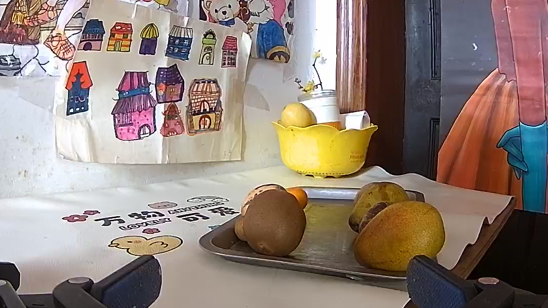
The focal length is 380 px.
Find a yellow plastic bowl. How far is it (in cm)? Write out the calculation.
Position in the image: (320, 150)
Edge pixels: (280, 149), (367, 152)
Apparent span = sqrt((367 - 280)^2 + (152 - 149)^2) = 87 px
True span: about 16.9 cm
Depth = focal length * true span / apparent span = 380 * 16.9 / 87 = 73.8 cm
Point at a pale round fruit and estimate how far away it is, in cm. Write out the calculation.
Position in the image: (294, 113)
Edge pixels: (281, 114), (314, 116)
Apparent span = sqrt((314 - 281)^2 + (116 - 114)^2) = 33 px
True span: about 6.1 cm
Depth = focal length * true span / apparent span = 380 * 6.1 / 33 = 70.2 cm
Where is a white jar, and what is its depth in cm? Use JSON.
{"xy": [323, 104], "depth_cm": 72.5}
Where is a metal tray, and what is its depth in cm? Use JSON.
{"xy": [325, 248], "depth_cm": 35.9}
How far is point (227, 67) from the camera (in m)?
0.715
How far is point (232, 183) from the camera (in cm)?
65.9
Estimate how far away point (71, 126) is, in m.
0.505
